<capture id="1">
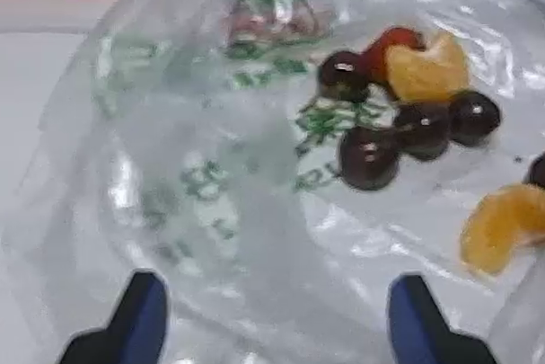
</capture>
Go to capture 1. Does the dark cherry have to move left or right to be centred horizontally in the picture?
Left
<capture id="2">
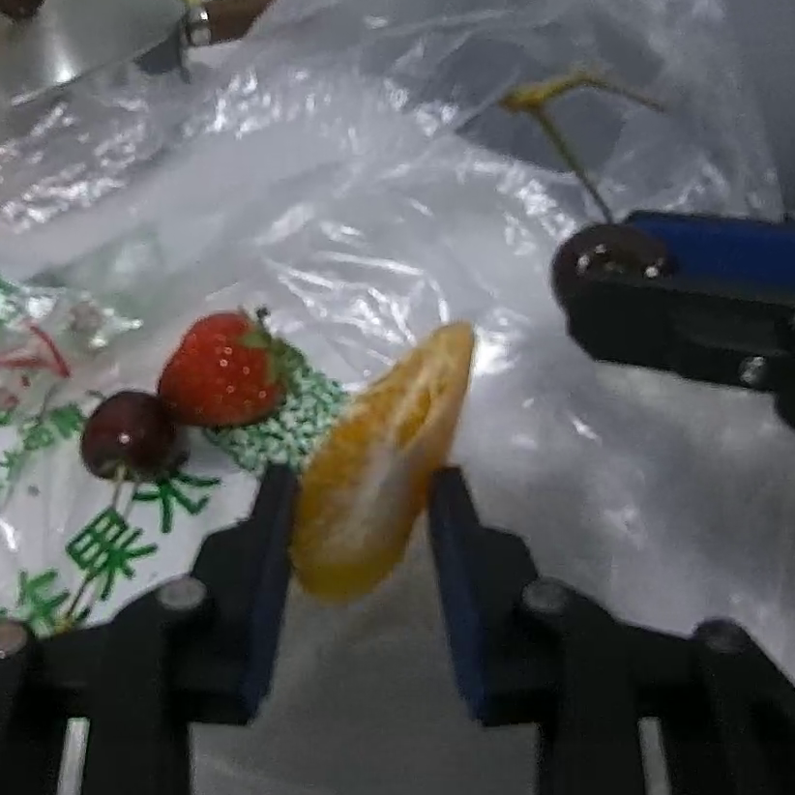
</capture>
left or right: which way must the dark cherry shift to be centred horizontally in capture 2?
Right
